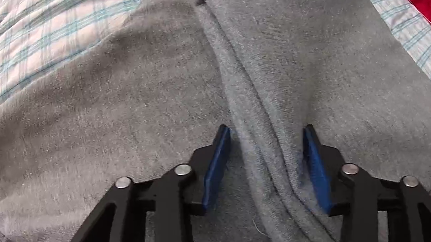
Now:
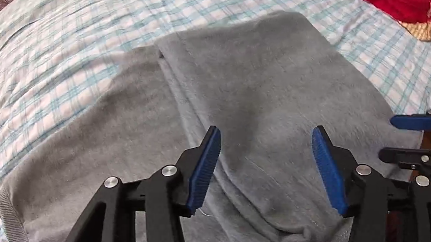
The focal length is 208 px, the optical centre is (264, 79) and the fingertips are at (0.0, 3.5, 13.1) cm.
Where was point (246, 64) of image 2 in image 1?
[309, 31]
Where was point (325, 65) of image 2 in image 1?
[385, 53]
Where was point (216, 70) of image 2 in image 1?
[279, 29]
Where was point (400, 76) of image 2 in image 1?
out of view
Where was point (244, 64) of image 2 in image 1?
[307, 30]
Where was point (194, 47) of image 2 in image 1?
out of view
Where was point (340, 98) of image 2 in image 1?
[402, 92]
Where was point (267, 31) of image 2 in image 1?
out of view
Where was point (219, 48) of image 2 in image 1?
[280, 1]
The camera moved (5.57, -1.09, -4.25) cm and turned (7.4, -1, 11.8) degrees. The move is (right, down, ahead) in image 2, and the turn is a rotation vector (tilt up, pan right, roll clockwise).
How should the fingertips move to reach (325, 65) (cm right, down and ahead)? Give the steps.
In image 1: (385, 53)
Lens distortion: too large to triangulate
Depth by eye ~ 24.7 cm
Right of the camera ~ 7.5 cm
Down from the camera ~ -1.6 cm
Offset = (right, down, depth) - fingertips = (7.5, -1.6, 24.7) - (0.0, 3.5, 13.1) = (7.5, -5.1, 11.6) cm
Between the fingers? no
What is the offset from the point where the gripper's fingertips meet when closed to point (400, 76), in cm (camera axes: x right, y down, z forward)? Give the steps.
In image 1: out of view, so can't triangulate
Depth by eye ~ 27.2 cm
Right of the camera ~ 20.9 cm
Down from the camera ~ -0.4 cm
Offset = (right, down, depth) - fingertips = (20.9, -0.4, 27.2) - (0.0, 3.5, 13.1) = (20.9, -3.9, 14.1) cm
Between the fingers? no
